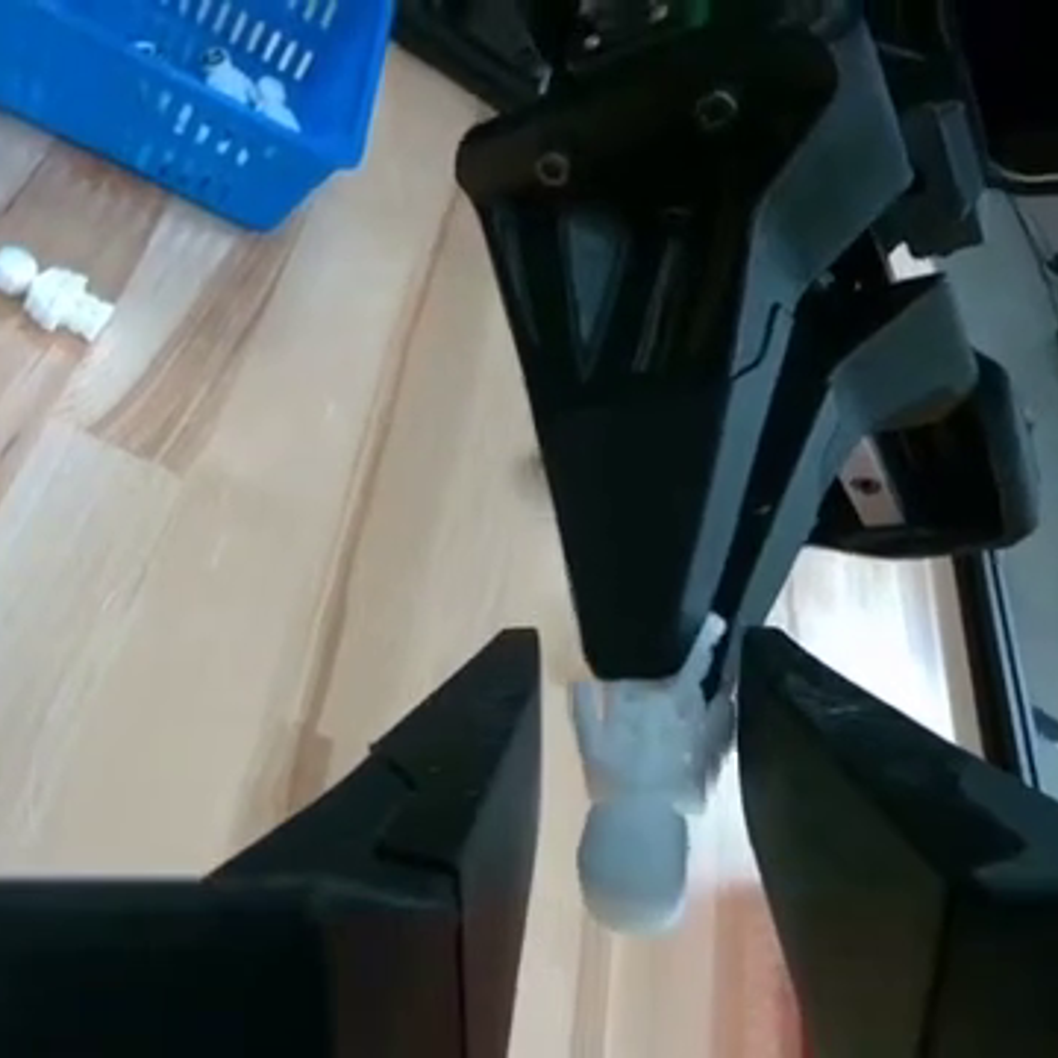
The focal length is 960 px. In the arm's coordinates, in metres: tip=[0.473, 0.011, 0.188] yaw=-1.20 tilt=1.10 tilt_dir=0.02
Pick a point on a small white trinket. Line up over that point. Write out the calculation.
Small white trinket: pixel (633, 809)
Going straight down, the gripper lands at: (659, 684)
Error right in the picture ≈ -0.002 m
Error up in the picture ≈ -0.013 m
Picture right, in the arm's axes = (cos(yaw), sin(yaw)) = (cos(-1.20), sin(-1.20)) = (0.362, -0.932)
Picture up, in the arm's axes = (-sin(yaw), cos(yaw)) = (0.932, 0.362)
Move = error right · picture right + error up · picture up = -0.002 · (0.362, -0.932) + (-0.013) · (0.932, 0.362) = (-0.013, -0.003) m
Target = tip + move = (0.473, 0.011) + (-0.013, -0.003) = (0.460, 0.008) m
Distance to move = √((-0.013)² + (-0.003)²) = 0.013 m
Lined up to begin with (within 0.02 m)? 0.013 < 0.02, so yes
